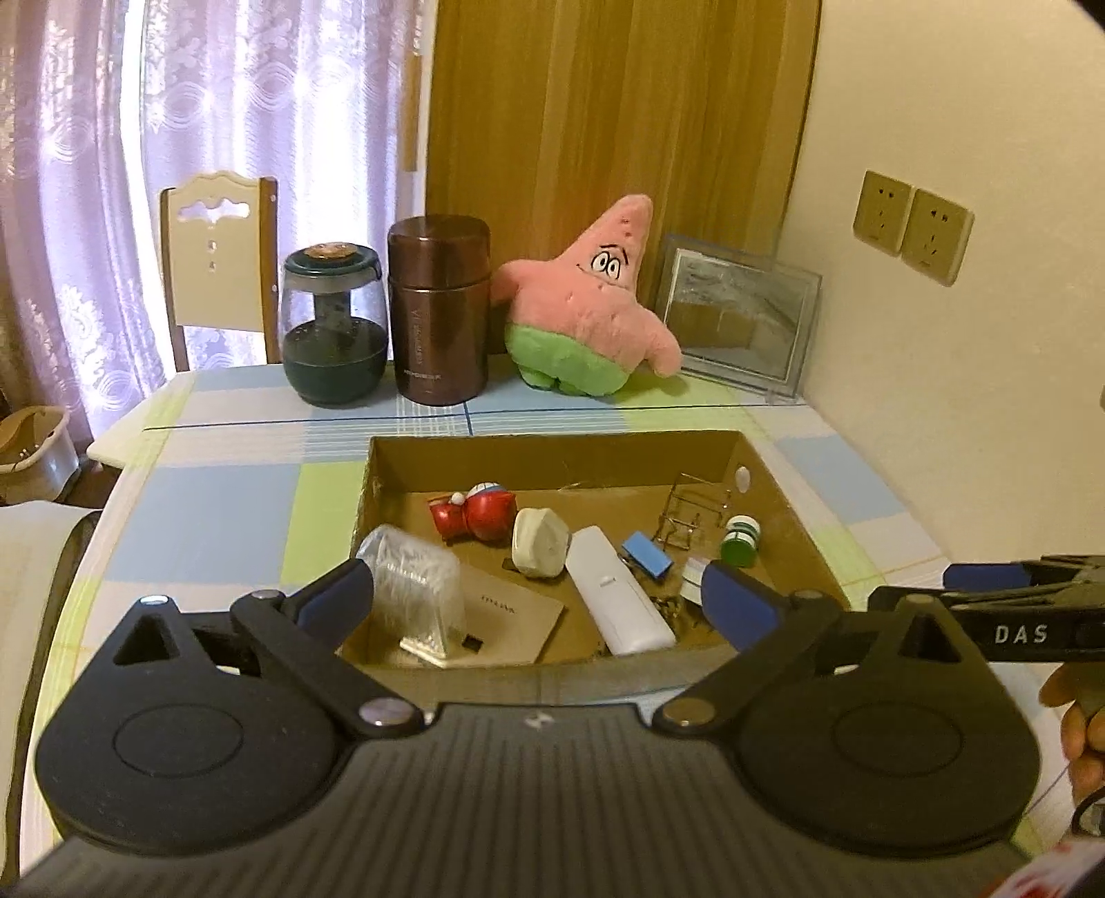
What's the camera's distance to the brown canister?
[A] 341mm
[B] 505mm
B
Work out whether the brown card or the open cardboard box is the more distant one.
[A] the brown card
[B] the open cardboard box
B
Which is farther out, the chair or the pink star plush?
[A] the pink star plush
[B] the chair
B
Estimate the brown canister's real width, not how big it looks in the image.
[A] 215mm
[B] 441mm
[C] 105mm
C
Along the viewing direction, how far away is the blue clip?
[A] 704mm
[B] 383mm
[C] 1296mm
B
